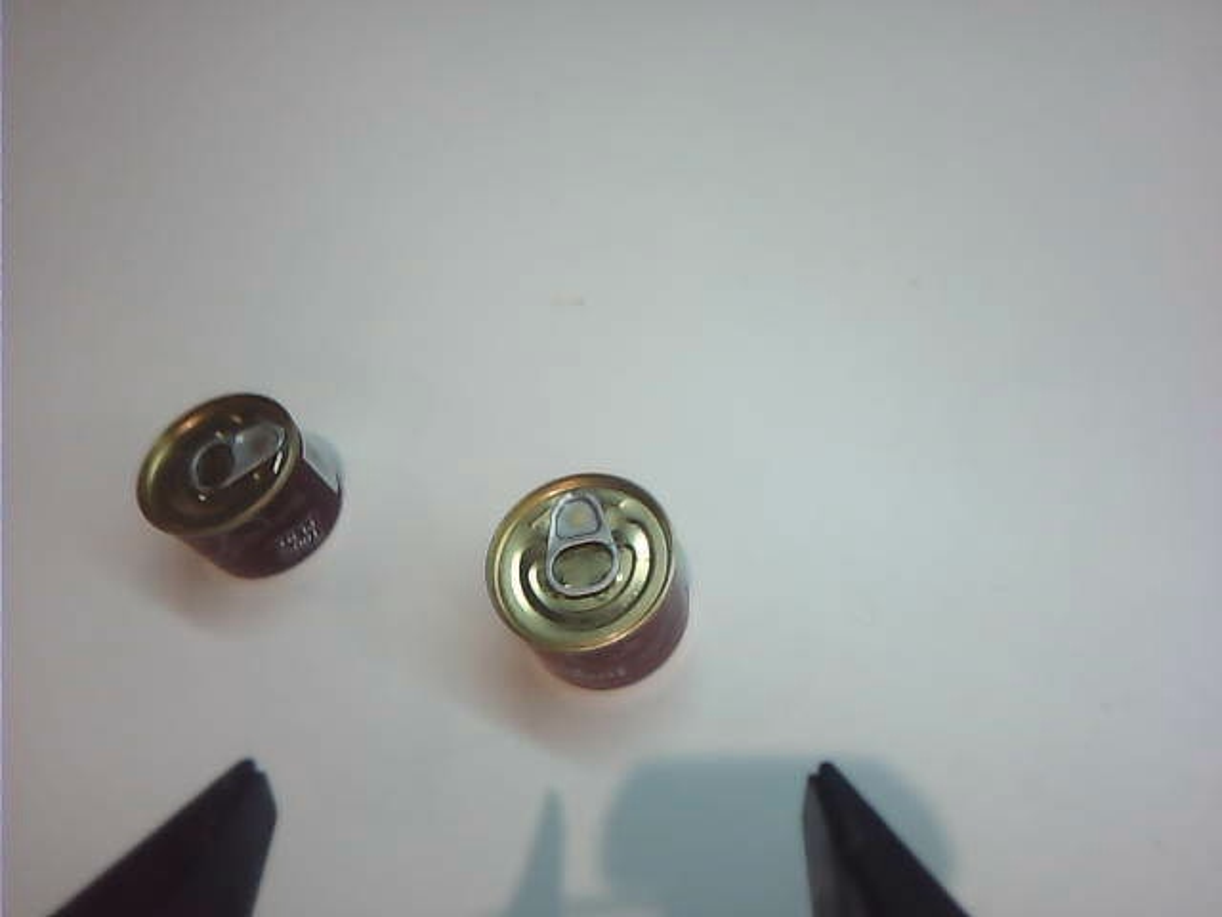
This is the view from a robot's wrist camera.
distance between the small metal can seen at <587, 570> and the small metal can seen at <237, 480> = 12 centimetres
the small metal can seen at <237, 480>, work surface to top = 4 centimetres
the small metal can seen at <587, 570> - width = 6 centimetres
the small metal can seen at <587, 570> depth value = 24 centimetres
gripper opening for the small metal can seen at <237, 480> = 6 centimetres
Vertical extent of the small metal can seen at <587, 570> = 4 centimetres
